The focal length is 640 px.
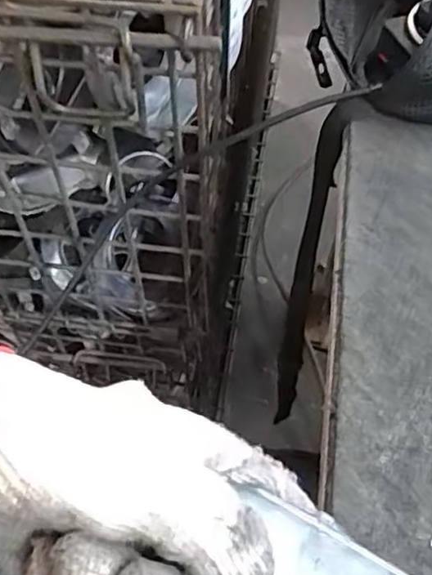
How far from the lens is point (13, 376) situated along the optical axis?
234 millimetres

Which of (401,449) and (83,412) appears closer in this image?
(83,412)

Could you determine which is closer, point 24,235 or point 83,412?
point 83,412

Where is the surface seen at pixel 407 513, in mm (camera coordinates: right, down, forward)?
(94, 111, 312)

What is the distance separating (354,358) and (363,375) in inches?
0.42

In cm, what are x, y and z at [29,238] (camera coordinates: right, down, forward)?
(-17.7, -4.7, 61.5)

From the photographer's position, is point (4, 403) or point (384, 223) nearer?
point (4, 403)

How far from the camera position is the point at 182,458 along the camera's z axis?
22.1 cm

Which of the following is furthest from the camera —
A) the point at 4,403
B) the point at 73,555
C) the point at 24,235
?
the point at 24,235

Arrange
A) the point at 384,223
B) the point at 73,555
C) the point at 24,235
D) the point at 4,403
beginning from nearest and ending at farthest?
1. the point at 73,555
2. the point at 4,403
3. the point at 384,223
4. the point at 24,235

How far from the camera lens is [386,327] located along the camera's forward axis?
14.30 inches

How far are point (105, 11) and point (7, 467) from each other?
0.279m

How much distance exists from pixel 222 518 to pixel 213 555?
0.012 m

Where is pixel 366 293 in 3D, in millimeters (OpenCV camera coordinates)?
(89, 4, 374)

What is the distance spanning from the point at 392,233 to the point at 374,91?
0.378ft

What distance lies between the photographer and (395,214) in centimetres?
40.5

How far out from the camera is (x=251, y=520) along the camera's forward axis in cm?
21.6

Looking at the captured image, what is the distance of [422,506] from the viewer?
1.030ft

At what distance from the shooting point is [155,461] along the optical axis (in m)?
0.218

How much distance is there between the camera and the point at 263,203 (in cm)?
143.7

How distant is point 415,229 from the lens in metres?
0.399

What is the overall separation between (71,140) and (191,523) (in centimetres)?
39.3

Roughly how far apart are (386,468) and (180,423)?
0.140 metres
